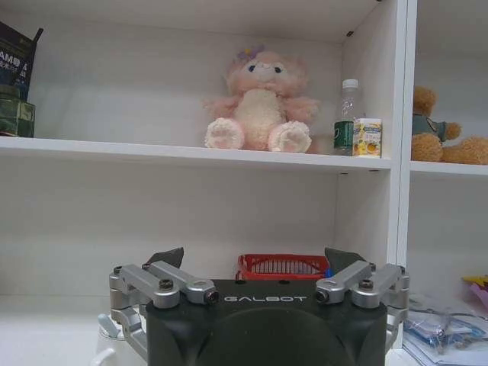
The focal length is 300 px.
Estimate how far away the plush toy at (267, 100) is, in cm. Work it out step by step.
True size ≈ 20.5 cm
Edges: (222, 98), (318, 103)
Apparent size = √((318 - 222)² + (103 - 98)²) = 96 px
Depth = focal length · true size / apparent size = 300 · 20.5 / 96 = 64.1 cm
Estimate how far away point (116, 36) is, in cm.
71.8
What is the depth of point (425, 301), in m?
0.727
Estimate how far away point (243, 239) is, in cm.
74.6
